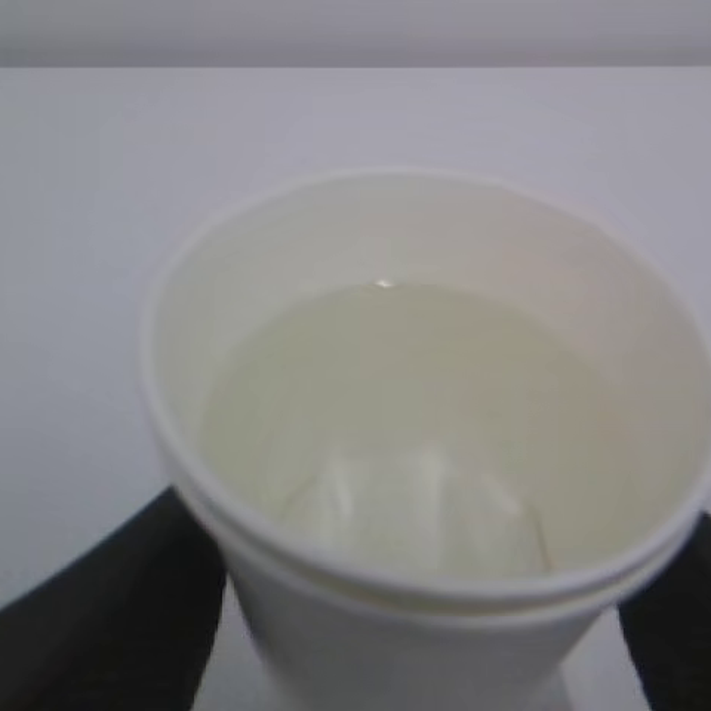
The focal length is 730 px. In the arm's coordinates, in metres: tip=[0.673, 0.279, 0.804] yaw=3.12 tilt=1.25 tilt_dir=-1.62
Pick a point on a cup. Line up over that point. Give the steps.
Cup: at (434, 240)
Where the gripper would land: (398, 661)
Offset right in the image ≈ -0.001 m
Offset up in the image ≈ 0.030 m
Image right, in the arm's axes = (cos(yaw), sin(yaw)) = (cos(3.12), sin(3.12)) = (-1.000, 0.022)
Image up, in the arm's axes = (-sin(yaw), cos(yaw)) = (-0.022, -1.000)
Move = offset right × image right + offset up × image up = -0.001 × (-1.000, 0.022) + 0.030 × (-0.022, -1.000) = (0.000, -0.030) m
Target = tip + move = (0.673, 0.279) + (0.000, -0.030) = (0.673, 0.249) m
Distance to move = √(0.000² + (-0.030)²) = 0.030 m
Lined up already (within 0.02 m)? 0.030 ≥ 0.02, so no
